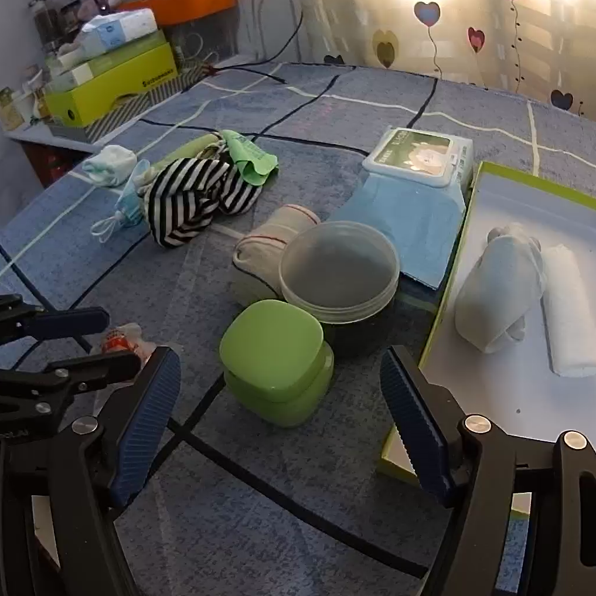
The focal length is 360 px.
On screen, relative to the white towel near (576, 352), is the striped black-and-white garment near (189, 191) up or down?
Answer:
Up.
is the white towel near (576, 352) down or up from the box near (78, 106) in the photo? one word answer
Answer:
Down.
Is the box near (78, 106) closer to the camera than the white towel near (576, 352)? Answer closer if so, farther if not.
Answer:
Farther.
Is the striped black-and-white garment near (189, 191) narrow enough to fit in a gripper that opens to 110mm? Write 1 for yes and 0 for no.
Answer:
1
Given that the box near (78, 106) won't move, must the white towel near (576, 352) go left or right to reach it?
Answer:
Left.
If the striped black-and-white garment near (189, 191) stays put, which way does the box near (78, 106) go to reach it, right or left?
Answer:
Right.
